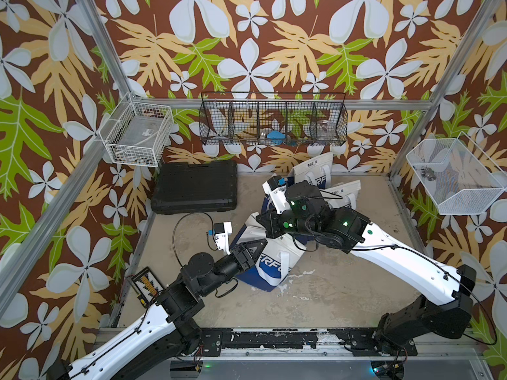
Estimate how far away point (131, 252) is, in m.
0.985
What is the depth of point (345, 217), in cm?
47.9
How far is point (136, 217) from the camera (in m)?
1.011
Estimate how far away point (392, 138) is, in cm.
110.3
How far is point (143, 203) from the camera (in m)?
1.078
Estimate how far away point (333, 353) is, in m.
0.747
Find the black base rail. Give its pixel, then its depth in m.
(212, 342), 0.756 m
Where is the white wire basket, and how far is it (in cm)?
(140, 139), 84.8 cm
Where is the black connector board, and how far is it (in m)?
(147, 285), 0.853 m
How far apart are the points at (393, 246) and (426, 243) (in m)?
0.731
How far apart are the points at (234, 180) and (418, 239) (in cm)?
86.5
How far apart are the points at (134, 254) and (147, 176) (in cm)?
35.4
